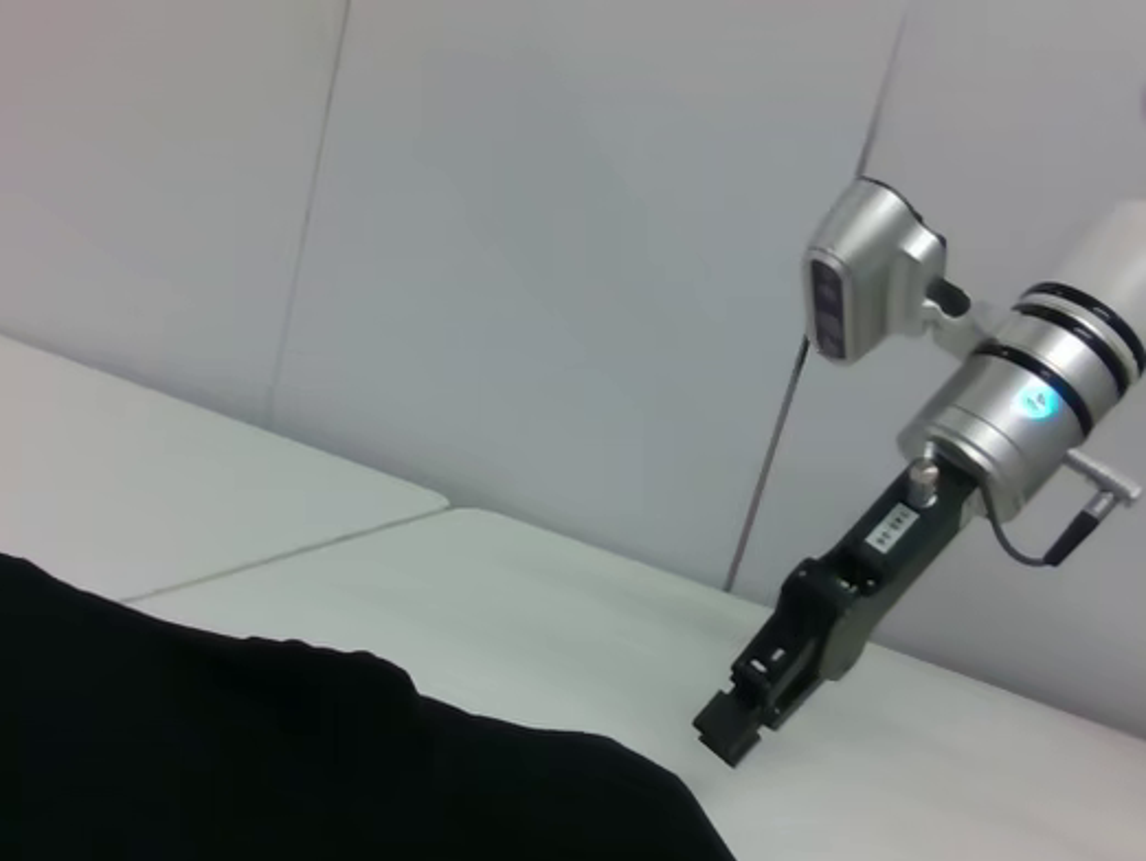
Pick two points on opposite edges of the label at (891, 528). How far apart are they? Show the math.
Actual size ≈ 2.2 cm
Edge pixels: (875, 547), (910, 508)
Size in the image = √((910 - 875)² + (547 - 508)²) = 52 px
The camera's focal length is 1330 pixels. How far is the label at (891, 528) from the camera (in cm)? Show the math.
Depth = focal length × actual size / size in the image = 1330 × 2.2 / 52 = 56.3 cm
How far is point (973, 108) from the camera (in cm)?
79.3
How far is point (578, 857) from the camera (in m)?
0.47
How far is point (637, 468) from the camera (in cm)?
90.5
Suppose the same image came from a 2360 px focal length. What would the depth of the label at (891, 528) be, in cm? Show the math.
Depth = focal length × actual size / size in the image = 2360 × 2.2 / 52 = 99.8 cm
